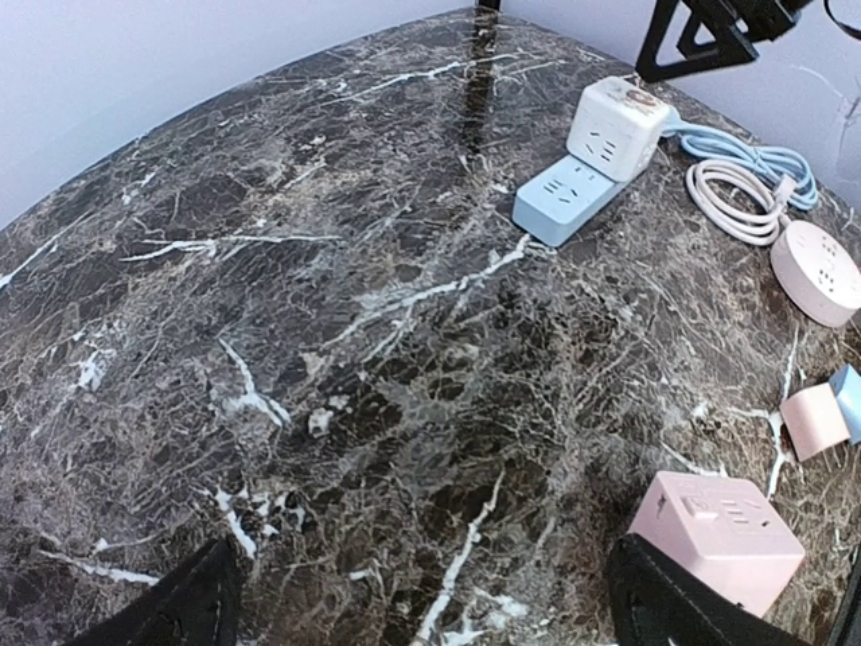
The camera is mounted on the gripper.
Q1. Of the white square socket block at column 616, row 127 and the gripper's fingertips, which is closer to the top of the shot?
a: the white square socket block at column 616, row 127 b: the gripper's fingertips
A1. a: the white square socket block at column 616, row 127

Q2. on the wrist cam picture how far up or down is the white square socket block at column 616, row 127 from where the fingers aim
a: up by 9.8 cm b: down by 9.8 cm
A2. a: up by 9.8 cm

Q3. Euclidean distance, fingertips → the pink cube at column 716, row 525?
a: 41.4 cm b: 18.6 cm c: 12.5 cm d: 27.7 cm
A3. c: 12.5 cm

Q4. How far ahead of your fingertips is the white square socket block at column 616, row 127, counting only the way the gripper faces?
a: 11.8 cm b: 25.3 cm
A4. b: 25.3 cm

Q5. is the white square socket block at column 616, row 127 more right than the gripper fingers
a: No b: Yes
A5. b: Yes

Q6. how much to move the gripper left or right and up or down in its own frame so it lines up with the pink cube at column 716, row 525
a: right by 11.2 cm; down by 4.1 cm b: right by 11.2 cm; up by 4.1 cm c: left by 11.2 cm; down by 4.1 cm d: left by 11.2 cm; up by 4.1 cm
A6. a: right by 11.2 cm; down by 4.1 cm

